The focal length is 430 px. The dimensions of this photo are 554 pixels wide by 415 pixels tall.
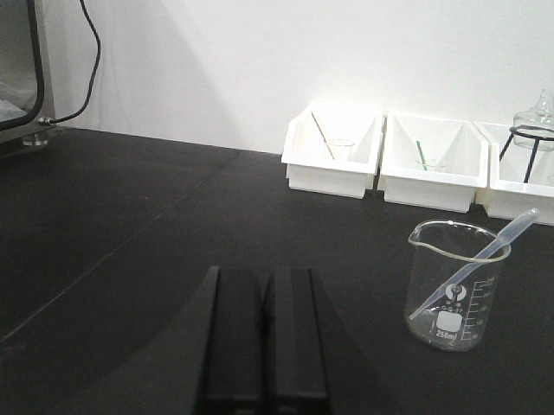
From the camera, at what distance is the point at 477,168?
0.670 metres

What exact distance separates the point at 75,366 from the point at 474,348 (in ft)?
1.121

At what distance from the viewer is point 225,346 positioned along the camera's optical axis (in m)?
0.084

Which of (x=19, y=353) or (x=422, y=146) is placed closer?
(x=19, y=353)

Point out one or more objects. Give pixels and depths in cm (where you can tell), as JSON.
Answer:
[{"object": "beaker", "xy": [454, 284]}, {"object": "pipette", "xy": [513, 229], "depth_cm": 35.6}, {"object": "bench", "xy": [174, 225], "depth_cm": 59.7}]

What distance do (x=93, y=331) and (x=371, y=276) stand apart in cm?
29.8

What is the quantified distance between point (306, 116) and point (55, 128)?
1.993ft

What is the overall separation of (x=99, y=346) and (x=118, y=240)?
19.6cm

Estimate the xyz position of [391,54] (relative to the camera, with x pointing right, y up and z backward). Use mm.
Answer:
(235, 261, -831)

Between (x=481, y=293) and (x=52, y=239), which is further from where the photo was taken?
(x=52, y=239)

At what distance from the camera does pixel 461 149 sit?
0.787 metres

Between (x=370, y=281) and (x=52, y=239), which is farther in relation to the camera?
(x=52, y=239)

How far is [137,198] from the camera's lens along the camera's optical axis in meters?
0.676

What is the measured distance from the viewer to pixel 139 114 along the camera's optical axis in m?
0.981

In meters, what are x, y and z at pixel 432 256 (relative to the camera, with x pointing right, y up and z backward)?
(0.136, -0.057, -0.361)

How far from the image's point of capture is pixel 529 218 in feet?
1.144

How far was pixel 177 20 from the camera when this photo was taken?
89.4 centimetres

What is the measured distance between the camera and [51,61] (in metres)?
0.980
